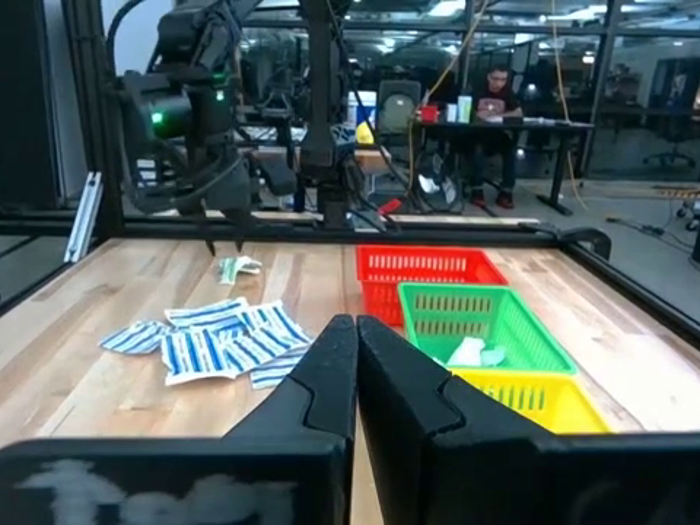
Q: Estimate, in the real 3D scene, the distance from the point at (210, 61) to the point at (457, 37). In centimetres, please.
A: The distance is about 421 cm.
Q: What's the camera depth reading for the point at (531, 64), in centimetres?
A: The depth is 425 cm.
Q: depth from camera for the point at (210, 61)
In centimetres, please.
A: Around 48 cm.
